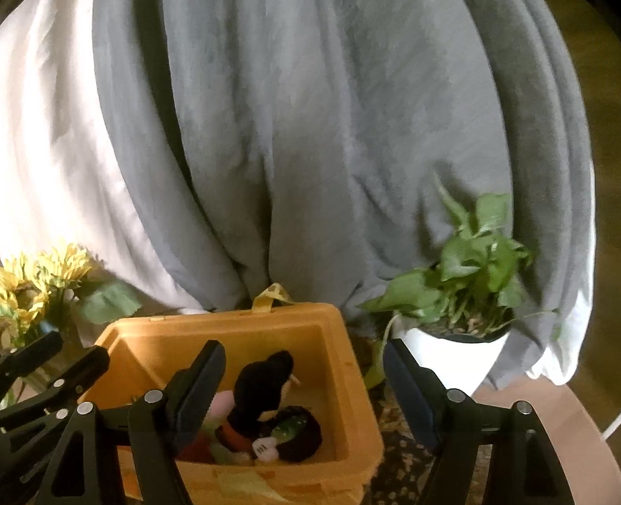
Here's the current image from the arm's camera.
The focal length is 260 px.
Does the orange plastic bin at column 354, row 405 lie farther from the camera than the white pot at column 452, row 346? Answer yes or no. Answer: no
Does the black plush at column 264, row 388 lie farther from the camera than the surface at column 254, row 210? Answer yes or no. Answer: no
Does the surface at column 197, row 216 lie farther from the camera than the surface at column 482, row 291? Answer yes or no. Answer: yes
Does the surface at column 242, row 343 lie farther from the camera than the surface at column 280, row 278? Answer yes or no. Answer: no
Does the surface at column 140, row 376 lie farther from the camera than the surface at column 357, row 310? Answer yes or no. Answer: no
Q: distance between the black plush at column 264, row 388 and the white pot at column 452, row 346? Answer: ~0.177 m
